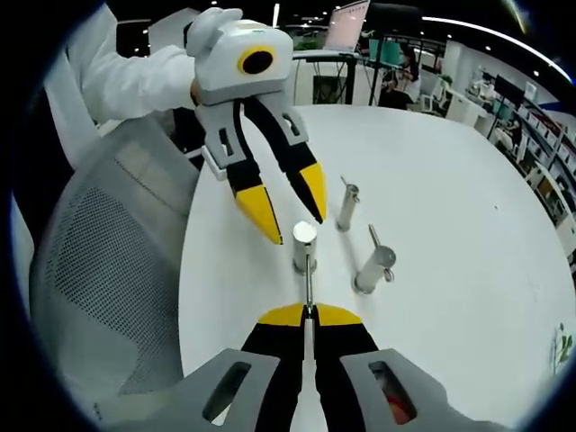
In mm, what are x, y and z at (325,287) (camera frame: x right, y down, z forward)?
(26, 68, 185)

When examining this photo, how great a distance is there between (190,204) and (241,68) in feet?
0.796

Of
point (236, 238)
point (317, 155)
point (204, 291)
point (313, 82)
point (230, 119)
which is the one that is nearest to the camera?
point (230, 119)

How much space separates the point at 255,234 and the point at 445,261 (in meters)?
0.248

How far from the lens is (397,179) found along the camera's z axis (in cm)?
28.9

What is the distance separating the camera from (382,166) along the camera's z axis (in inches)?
12.18

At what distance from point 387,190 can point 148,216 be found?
1.144ft

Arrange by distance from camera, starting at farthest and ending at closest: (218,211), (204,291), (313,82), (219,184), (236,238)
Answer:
(313,82)
(219,184)
(218,211)
(236,238)
(204,291)

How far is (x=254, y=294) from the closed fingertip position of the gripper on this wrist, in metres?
0.076

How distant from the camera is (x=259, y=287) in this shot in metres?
0.185

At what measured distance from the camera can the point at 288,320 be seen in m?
0.088

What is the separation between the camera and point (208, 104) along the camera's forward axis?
0.395 ft

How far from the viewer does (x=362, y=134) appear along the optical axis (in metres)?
0.386

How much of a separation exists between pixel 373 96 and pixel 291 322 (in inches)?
89.79

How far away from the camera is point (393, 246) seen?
21.2 centimetres

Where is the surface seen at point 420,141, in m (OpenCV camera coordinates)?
(0.309, -0.202, 0.388)

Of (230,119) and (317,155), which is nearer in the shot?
(230,119)

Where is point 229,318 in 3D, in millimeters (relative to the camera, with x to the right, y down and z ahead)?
(-70, 97, 164)

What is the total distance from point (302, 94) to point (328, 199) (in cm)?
196.8

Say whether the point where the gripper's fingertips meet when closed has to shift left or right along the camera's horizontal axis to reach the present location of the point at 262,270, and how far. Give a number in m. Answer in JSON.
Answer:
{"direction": "left", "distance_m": 0.044}

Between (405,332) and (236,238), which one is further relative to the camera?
(236,238)

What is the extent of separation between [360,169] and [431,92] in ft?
9.708

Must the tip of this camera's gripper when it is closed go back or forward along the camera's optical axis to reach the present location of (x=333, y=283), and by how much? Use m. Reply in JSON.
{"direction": "forward", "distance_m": 0.062}

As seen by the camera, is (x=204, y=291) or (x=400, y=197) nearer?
(x=204, y=291)

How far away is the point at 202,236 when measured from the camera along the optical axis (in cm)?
22.4

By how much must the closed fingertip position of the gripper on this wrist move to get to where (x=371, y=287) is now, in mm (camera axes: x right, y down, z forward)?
(65, 2, 42)

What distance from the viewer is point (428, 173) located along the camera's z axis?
30.6 centimetres
